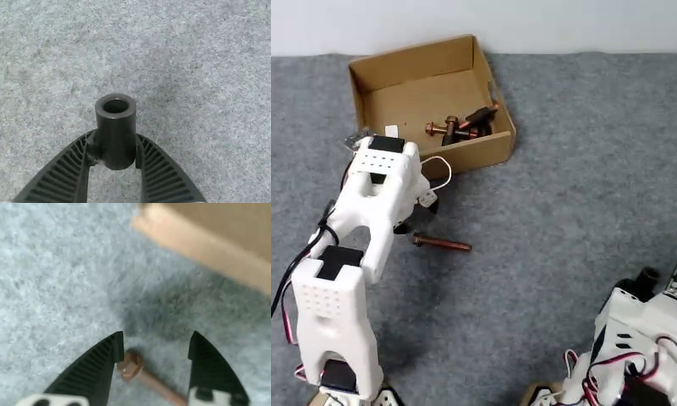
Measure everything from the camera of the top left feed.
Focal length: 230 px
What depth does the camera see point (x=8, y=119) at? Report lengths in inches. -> Estimated at 9.8 in.
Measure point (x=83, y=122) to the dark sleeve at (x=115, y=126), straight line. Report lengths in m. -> roughly 0.147 m
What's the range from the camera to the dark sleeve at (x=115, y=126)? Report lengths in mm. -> 108 mm.
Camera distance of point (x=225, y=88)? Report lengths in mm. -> About 265 mm.
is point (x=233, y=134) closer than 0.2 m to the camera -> no
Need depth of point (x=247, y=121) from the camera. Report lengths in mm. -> Close to 250 mm.
